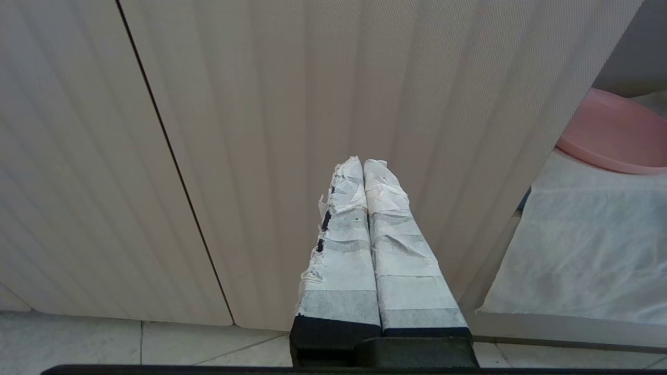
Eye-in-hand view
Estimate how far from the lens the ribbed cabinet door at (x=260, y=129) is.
~35.4 centimetres.
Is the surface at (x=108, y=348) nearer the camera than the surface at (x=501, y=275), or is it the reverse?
The surface at (x=501, y=275).
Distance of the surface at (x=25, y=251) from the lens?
~53.5 centimetres.
